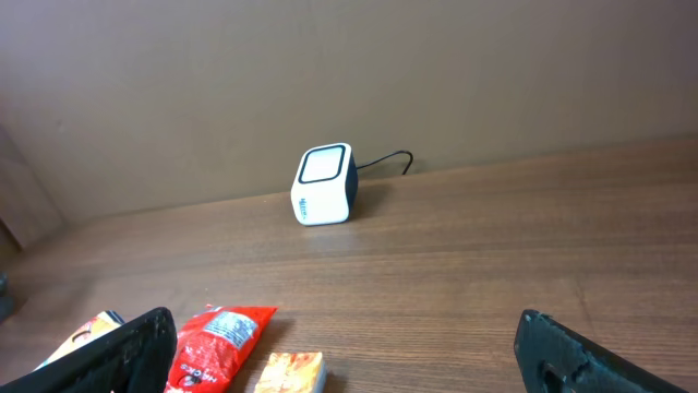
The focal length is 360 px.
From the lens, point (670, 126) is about 50.3 cm away.
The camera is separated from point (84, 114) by 75.2 cm.
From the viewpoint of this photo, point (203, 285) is 48.2 cm away.
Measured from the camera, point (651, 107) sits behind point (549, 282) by 16.8 cm.
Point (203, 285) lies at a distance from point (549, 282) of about 41.6 cm.
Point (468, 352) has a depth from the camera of 28.7 cm.
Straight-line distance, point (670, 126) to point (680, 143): 3.5 cm.
